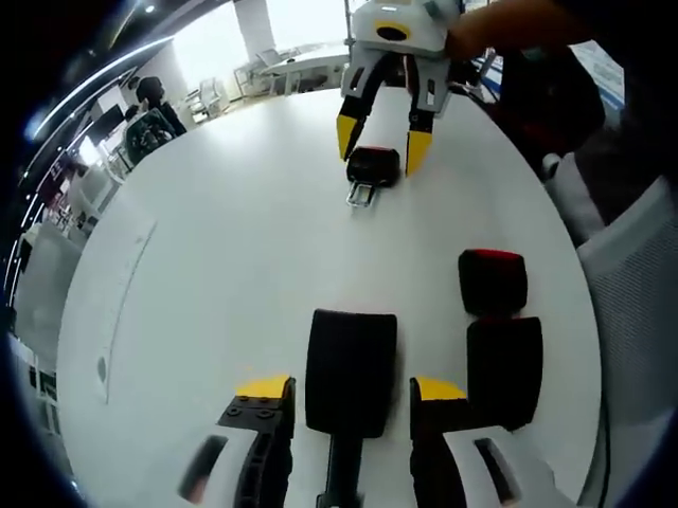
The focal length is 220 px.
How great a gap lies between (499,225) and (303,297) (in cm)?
19.1

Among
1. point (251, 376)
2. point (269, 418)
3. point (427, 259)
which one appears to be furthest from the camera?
point (427, 259)

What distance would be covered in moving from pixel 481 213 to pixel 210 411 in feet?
0.98

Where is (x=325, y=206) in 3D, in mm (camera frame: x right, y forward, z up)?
(-22, 209, 60)

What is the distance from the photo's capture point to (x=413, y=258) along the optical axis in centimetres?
17.3

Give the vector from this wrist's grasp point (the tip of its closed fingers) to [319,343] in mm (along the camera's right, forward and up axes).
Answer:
(-20, 4, 17)

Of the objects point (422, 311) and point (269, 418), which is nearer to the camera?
point (269, 418)

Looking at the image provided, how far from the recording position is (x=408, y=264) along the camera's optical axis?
0.17 meters

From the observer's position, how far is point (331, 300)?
0.16 meters

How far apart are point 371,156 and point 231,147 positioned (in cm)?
27.3

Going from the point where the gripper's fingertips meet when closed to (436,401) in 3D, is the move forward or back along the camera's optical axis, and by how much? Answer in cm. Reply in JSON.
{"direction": "back", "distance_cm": 3.8}

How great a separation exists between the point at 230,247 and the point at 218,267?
2.3 cm

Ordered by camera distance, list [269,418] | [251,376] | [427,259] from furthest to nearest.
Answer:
[427,259] → [251,376] → [269,418]

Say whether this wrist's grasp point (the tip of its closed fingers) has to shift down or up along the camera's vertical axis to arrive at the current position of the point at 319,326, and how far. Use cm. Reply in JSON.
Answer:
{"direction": "up", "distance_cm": 2.6}

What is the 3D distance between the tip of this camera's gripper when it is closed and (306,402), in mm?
32

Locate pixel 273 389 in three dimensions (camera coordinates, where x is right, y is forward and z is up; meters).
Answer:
(-0.034, 0.088, -0.055)

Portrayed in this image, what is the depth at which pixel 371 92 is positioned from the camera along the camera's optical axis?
6.57 inches

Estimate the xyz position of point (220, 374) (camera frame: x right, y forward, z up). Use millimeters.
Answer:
(-100, 141, -82)

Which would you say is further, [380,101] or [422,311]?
[380,101]

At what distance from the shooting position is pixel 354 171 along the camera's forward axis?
20.4 centimetres

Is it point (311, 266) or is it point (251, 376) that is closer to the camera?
point (251, 376)

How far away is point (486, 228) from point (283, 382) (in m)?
0.20

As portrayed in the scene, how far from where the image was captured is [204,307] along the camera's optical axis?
0.559 ft

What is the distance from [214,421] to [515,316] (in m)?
0.25

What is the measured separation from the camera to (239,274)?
0.18 m

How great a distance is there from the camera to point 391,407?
12.3cm

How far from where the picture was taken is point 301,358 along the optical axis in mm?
145
